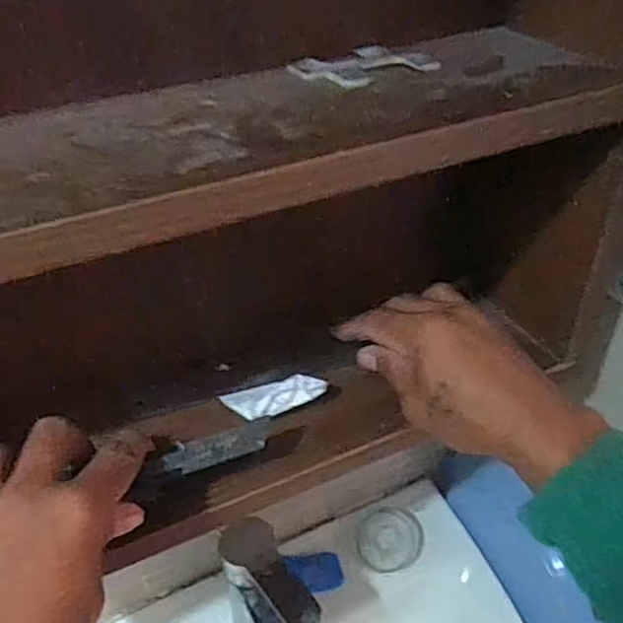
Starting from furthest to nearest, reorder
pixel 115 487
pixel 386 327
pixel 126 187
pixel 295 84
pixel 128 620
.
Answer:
pixel 128 620 → pixel 386 327 → pixel 295 84 → pixel 115 487 → pixel 126 187

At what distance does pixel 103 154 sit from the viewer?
283 millimetres

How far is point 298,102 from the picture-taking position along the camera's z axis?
1.054 ft

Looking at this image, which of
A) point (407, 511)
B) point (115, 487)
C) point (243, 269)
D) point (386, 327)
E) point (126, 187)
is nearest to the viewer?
point (126, 187)

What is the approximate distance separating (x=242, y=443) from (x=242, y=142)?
17.4 cm

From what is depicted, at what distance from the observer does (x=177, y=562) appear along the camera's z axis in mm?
658

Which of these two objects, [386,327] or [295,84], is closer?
[295,84]

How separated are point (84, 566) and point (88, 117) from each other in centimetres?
21.2

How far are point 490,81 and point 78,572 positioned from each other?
0.311 m

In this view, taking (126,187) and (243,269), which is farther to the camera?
(243,269)

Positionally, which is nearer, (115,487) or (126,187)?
(126,187)

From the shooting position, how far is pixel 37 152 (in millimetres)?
284

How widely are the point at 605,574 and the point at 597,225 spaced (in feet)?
0.677

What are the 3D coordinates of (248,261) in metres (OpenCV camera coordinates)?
(-0.047, -0.037, 0.468)

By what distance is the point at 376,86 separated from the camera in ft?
1.108

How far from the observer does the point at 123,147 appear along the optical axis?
288 millimetres

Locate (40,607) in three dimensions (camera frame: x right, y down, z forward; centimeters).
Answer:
(-10.9, 11.9, 25.4)

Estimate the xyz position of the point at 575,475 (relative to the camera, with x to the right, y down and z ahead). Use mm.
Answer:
(140, 87, 335)

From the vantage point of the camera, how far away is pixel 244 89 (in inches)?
13.36

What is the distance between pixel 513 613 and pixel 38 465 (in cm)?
53.0

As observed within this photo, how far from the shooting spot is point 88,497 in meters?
0.286

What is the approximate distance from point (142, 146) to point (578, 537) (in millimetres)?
296

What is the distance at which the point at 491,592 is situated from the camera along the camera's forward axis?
25.84 inches
